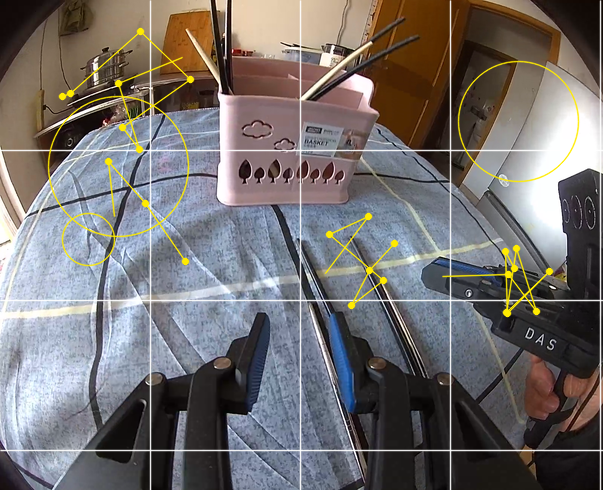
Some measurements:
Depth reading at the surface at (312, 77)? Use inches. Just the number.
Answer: 8.1
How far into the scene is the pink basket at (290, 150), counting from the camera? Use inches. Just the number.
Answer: 7.6
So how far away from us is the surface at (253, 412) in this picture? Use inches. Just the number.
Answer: 4.4
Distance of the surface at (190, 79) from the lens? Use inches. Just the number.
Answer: 29.4
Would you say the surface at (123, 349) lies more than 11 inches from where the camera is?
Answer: no
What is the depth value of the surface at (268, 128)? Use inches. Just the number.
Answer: 6.7
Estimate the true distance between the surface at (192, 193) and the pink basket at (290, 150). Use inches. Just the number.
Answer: 4.4
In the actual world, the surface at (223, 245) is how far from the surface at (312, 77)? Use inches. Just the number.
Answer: 8.4
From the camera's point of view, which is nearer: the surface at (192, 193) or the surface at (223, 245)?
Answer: surface at (223, 245)
